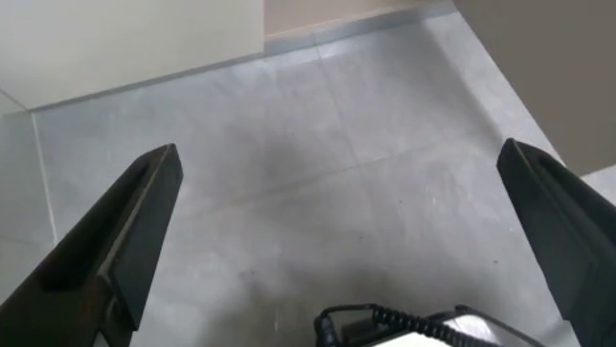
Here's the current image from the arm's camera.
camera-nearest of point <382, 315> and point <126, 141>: point <382, 315>
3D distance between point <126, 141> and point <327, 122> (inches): 14.1
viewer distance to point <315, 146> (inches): 31.5
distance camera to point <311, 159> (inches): 31.2
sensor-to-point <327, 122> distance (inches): 32.0
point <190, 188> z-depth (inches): 29.2
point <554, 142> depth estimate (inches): 27.9
